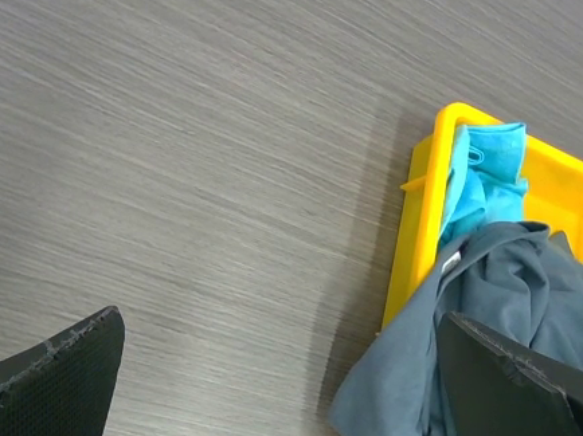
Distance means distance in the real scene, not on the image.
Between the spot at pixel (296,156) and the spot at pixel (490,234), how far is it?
6.3 inches
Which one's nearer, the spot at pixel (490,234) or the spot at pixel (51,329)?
the spot at pixel (51,329)
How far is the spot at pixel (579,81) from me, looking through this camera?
22.2 inches
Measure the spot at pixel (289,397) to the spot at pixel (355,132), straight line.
8.7 inches
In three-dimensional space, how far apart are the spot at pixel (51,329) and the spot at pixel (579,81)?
22.0 inches
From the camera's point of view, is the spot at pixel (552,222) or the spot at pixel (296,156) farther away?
the spot at pixel (552,222)
